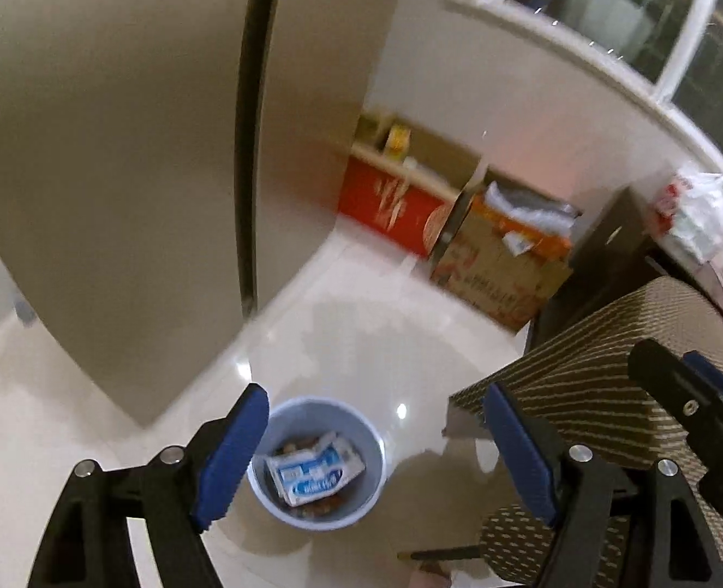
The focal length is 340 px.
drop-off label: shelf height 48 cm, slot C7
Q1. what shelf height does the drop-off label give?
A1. The label gives a shelf height of 48 cm.

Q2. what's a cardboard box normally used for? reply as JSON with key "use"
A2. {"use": "storing or shipping items"}

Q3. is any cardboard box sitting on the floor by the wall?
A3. Yes, by the back wall.

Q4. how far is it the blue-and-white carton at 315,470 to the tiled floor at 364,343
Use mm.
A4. ~453 mm

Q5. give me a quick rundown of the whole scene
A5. An indoor room with a shiny pale floor, with a round tub holding a blue-and-white packet between the gripper jaws. A big metallic-looking appliance or cabinet stands on the left, and cardboard boxes sit against the back wall. On the right there's brown patterned fabric, with a window above.

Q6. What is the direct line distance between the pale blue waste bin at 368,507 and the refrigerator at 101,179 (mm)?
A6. ~622 mm

